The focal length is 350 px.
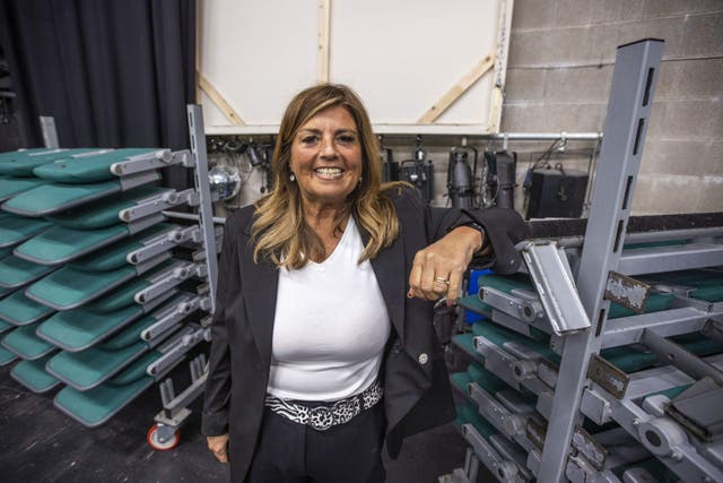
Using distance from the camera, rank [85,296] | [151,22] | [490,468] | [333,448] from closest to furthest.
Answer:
[333,448]
[490,468]
[85,296]
[151,22]

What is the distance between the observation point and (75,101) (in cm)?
298

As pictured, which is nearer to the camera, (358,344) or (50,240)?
(358,344)

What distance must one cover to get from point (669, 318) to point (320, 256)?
866 mm

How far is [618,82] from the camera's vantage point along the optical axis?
2.18ft

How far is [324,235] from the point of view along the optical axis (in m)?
1.00

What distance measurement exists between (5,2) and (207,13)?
5.25ft

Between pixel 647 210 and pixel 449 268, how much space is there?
2499 mm

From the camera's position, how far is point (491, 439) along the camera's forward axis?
1.20m

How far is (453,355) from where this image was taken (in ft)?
8.41

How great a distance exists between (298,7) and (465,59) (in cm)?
133

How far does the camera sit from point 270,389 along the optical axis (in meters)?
0.98

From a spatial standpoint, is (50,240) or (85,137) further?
(85,137)

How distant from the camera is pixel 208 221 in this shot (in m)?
1.79

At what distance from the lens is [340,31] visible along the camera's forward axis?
2.55 metres

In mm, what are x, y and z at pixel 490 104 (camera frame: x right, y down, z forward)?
(856, -904, 2312)

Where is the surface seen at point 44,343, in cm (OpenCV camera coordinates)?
(-163, 52, 180)

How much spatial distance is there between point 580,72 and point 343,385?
2.56 meters

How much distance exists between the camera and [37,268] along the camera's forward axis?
1.72m

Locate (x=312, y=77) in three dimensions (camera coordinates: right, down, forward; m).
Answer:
(-0.38, -1.27, 2.71)

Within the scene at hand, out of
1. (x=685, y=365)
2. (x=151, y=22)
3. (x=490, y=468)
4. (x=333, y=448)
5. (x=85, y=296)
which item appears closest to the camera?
(x=685, y=365)

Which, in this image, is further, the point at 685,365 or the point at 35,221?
the point at 35,221

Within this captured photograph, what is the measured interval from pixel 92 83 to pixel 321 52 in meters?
1.99
